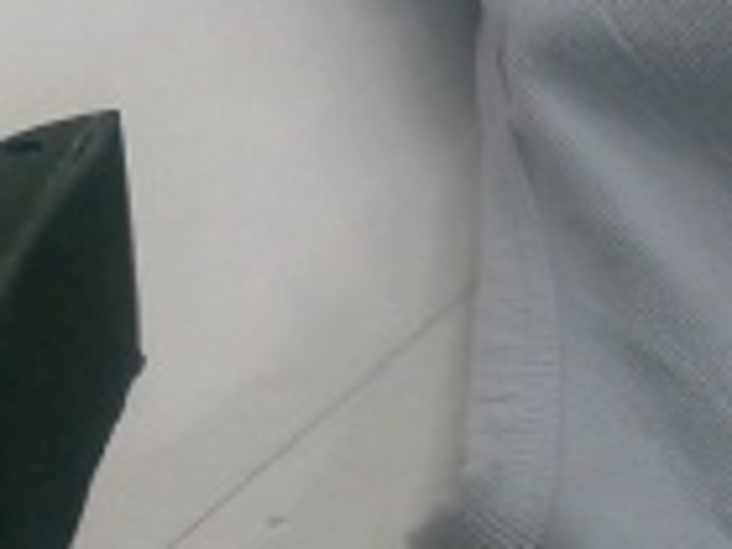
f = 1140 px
Prompt: What distance is the surface at column 326, row 337 from the camera at? I need it in inches.
Response: about 7.9 inches

Prompt: What distance is the surface at column 457, row 222 from the camera at? I need it in inches.
Response: about 8.6 inches

Prompt: What distance is the surface at column 530, row 399 from the camera at? I need it in inches.
Response: about 7.4 inches

Prompt: What distance is the surface at column 703, row 535 from the camera at? I need it in inches.
Response: about 7.0 inches

Prompt: What distance is the surface at column 436, row 122 from the camera at? I need it in inches.
Response: about 9.2 inches

Prompt: What distance is the surface at column 352, row 211 from the camera at? I need it in inches.
Response: about 8.6 inches

Prompt: If I'm looking through this camera, how far away is the surface at column 86, row 253? I need it in inches.
Response: about 3.9 inches

